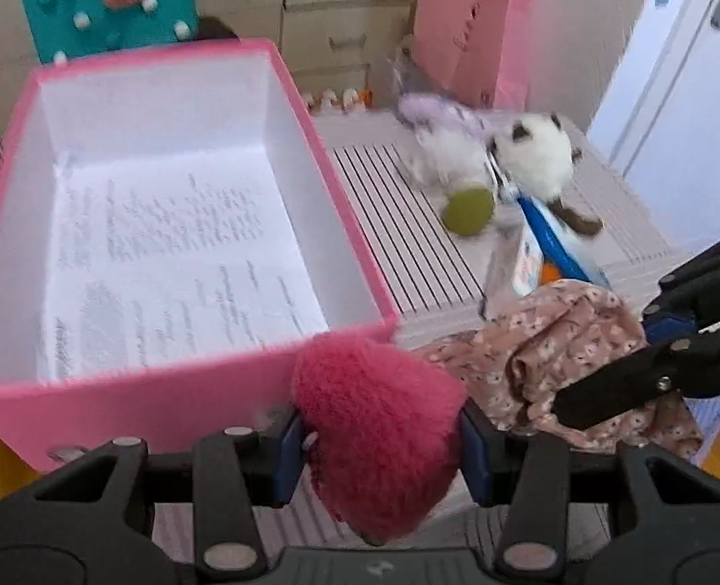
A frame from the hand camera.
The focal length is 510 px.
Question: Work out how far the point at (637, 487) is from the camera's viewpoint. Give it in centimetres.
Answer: That's 7.6 centimetres.

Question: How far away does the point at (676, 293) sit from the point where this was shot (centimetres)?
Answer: The point at (676, 293) sits about 18.1 centimetres away.

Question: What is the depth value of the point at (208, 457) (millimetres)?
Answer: The depth is 98 millimetres.

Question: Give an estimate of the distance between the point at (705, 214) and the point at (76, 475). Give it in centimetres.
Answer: Estimated: 138.9 centimetres.

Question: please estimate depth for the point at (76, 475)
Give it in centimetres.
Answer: Around 8.4 centimetres.

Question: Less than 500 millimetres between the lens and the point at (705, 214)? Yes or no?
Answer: no

